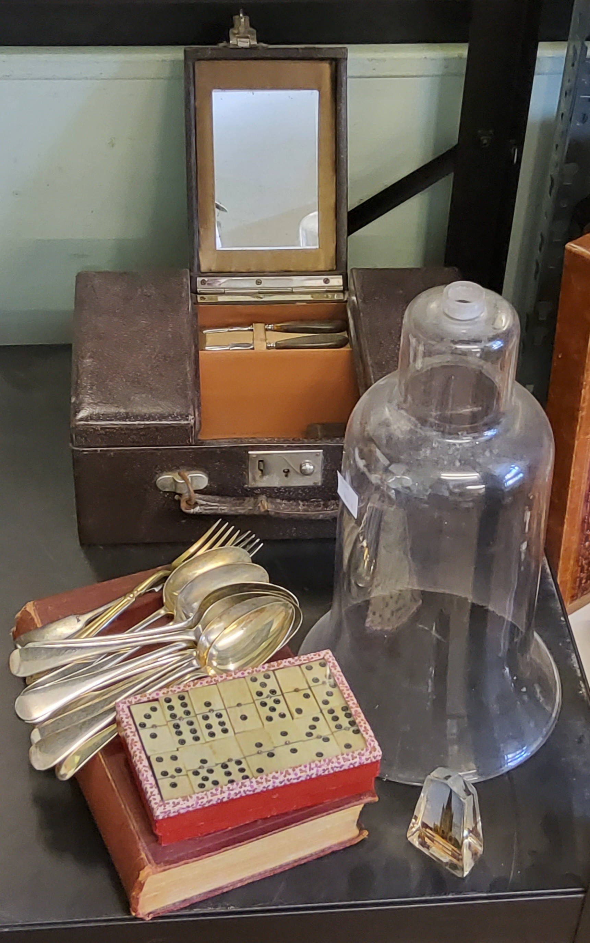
Tell me if the dressing case lid would slide into a 30 centimeters opening without touching the sides. (Y/N)
Answer: Y
In the real world, how wide is the red hardback book at pixel 197,855?
Answer: 14.9 centimeters
How long would the dressing case lid be if I held it up to a ruler?
Answer: 21.7 centimeters
Compare the depth of the silver spoon at pixel 113,673 and the brown leather dressing case. Which is farther?
Answer: the brown leather dressing case
